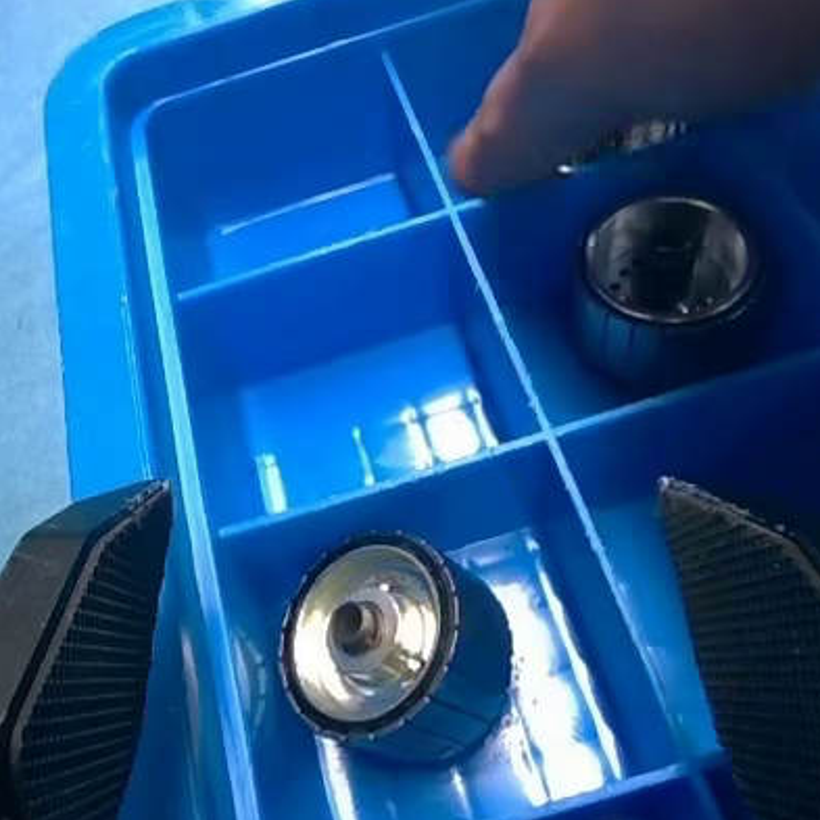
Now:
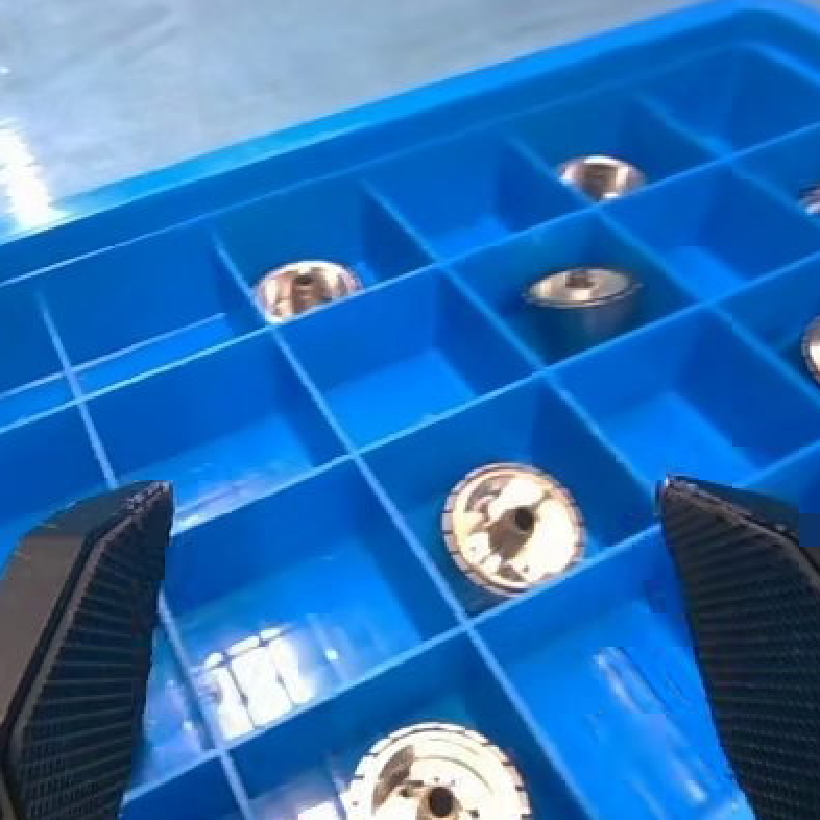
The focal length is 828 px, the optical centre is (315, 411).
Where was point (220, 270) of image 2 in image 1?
hidden
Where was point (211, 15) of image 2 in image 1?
out of view
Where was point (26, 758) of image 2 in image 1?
on the gripper
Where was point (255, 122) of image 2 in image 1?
out of view
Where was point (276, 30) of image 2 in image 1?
out of view
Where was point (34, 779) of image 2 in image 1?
on the gripper
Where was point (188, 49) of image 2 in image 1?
out of view
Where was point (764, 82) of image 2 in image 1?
out of view
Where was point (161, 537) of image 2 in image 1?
on the gripper
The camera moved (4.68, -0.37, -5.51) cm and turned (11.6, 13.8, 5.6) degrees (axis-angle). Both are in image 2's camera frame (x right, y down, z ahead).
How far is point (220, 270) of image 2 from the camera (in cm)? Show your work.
Match in image 1: hidden, so can't triangulate
Estimated depth ≈ 25.8 cm
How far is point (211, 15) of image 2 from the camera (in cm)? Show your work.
Match in image 1: out of view, so can't triangulate
Estimated depth ≈ 44.4 cm
